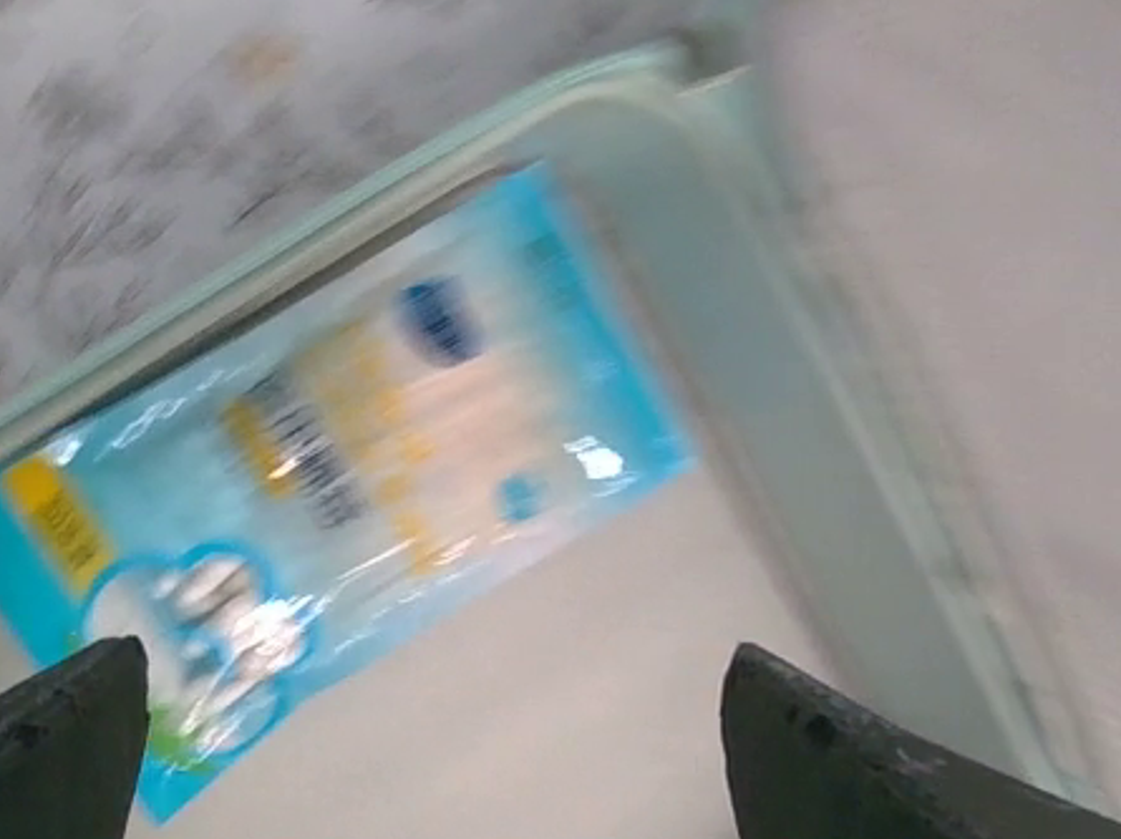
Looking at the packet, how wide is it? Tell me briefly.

roughly 88 mm

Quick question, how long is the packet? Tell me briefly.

It comes to about 176 mm.

